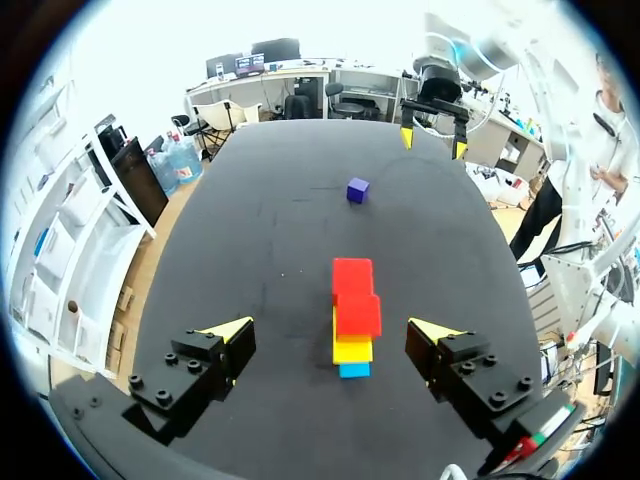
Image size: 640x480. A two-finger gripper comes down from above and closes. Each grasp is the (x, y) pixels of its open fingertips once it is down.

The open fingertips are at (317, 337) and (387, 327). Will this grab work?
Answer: Yes

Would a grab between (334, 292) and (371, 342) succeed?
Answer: No

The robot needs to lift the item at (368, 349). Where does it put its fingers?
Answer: [[319, 318], [383, 315]]

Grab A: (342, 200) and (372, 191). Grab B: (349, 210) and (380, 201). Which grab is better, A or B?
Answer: A

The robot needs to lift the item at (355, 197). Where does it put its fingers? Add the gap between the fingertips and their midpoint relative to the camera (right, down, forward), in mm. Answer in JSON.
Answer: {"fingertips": [[344, 189], [370, 200]], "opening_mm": 54, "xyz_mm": [50, -91, 374]}

